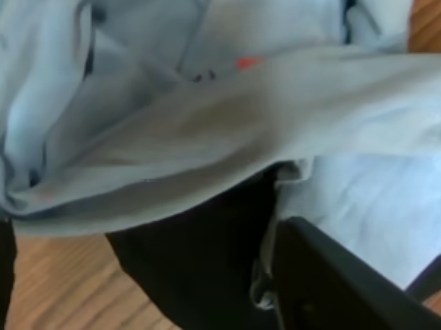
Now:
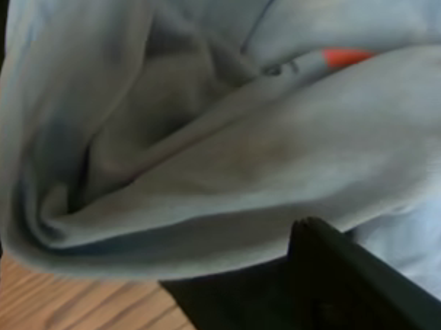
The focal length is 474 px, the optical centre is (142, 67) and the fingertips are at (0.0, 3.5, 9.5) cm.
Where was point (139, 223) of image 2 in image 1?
[82, 191]
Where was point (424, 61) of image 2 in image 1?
[306, 58]
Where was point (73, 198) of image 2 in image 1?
[34, 179]
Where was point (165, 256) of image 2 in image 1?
[103, 214]
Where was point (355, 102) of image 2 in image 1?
[244, 90]
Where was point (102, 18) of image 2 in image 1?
[48, 42]
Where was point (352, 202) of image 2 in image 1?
[241, 162]
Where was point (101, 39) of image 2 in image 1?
[48, 58]
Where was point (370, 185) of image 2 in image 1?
[253, 148]
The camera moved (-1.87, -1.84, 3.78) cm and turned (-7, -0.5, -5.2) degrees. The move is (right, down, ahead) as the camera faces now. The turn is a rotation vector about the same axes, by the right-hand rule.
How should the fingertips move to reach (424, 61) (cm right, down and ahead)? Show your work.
In image 1: (306, 58)
Lens distortion: small
Corrected for the turn = (306, 58) rotated by (7, 0.5, 5.2) degrees = (315, 15)
Disparity in x = 315 − 424 = -109 px
Pixels from centre = 315 − 142 = 173 px
Depth = (focal length × move right − pixels from centre × move ahead) / disparity = (474 × (-1.87) − 173 × 3.78) / (-109) = (-886.38 − 653.94) / (-109) = -1540.32 / (-109) = 14.1 cm
Right of the camera = (x − centre x) × depth / focal length = (424 − 142) × 14.1 / 474 = 8.4 cm
Down from the camera = (y − centre y) × depth / focal length = (61 − 67) × 14.1 / 474 = -0.2 cm
Offset = (right, down, depth) − fingertips = (8.4, -0.2, 14.1) − (0.0, 3.5, 9.5) = (8.4, -3.7, 4.6) cm
Between the fingers? no
